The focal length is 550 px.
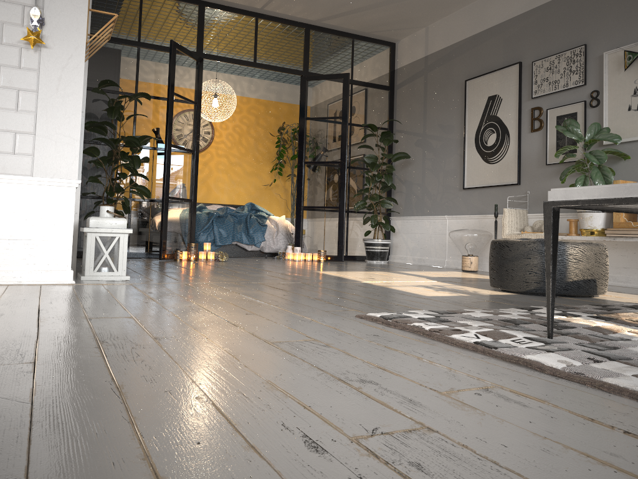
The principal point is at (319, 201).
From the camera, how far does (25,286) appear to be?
2.95 meters

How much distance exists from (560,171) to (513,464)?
184 inches

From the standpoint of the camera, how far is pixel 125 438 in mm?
873

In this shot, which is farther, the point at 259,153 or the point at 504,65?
the point at 259,153

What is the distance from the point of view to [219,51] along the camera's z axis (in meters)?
6.50

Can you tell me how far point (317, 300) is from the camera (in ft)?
9.12

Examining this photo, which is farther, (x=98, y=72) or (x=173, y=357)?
(x=98, y=72)

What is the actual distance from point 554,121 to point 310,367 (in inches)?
176

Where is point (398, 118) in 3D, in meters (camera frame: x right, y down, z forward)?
(1.07, -1.13, 7.44)

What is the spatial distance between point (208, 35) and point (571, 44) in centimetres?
389

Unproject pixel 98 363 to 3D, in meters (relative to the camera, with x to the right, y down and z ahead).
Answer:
(-0.54, 0.39, 1.34)

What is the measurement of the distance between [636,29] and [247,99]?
247 inches

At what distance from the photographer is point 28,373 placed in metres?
1.24

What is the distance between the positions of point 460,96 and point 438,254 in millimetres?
1852

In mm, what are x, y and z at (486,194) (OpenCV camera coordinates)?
(1782, -80, 5872)

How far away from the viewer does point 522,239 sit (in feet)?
12.0

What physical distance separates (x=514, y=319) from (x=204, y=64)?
762cm

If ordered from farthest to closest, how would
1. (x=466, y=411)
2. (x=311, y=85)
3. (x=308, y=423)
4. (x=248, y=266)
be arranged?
(x=311, y=85) > (x=248, y=266) > (x=466, y=411) > (x=308, y=423)

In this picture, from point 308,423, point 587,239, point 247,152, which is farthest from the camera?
point 247,152

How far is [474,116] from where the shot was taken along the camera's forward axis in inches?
239

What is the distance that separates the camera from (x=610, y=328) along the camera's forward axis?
79.4 inches

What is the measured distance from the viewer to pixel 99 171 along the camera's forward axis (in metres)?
5.87

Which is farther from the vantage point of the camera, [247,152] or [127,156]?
[247,152]
